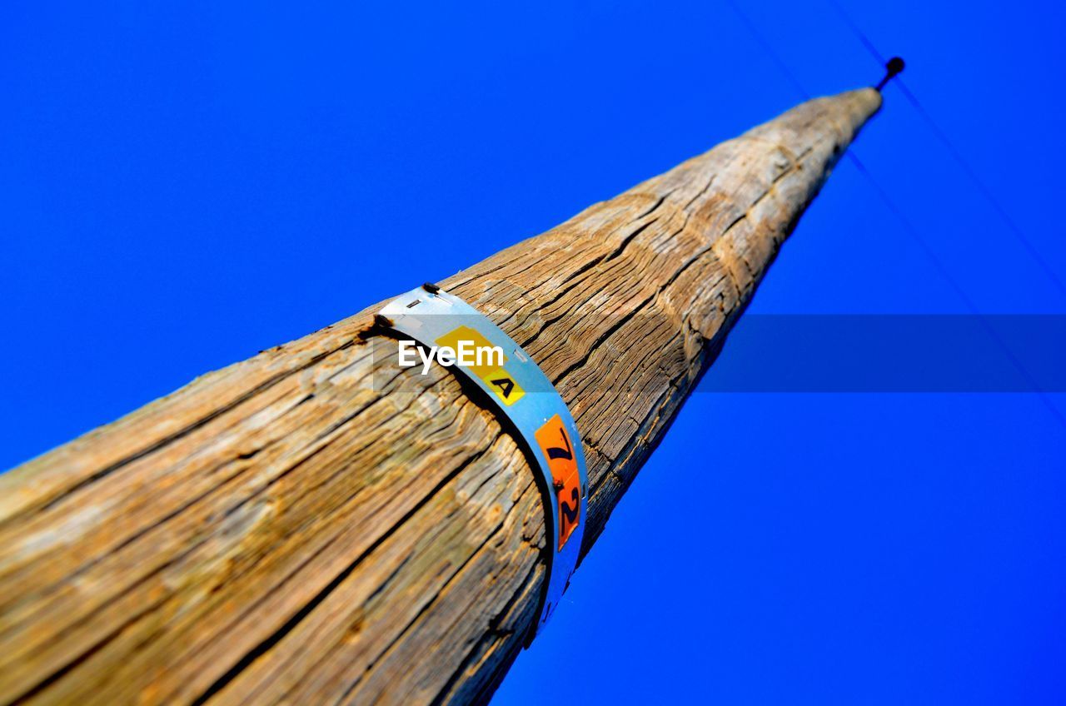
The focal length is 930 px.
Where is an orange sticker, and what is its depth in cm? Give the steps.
Location: (562, 474)
Edge pixels: (552, 417), (562, 549)
Apparent span = √((562 - 552)² + (549 - 417)²) = 132 px
Actual span ≈ 8.5 cm
Depth = focal length × actual span / apparent span = 930 × 8.5 / 132 = 59.9 cm
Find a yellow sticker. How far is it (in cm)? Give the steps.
Location: (483, 361)
Edge pixels: (452, 330), (520, 399)
Apparent span = √((520 - 452)² + (399 - 330)²) = 97 px
Actual span ≈ 6.0 cm
Depth = focal length × actual span / apparent span = 930 × 6.0 / 97 = 57.5 cm
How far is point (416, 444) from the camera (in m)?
0.524
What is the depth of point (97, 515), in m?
0.409
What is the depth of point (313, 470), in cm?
47.5
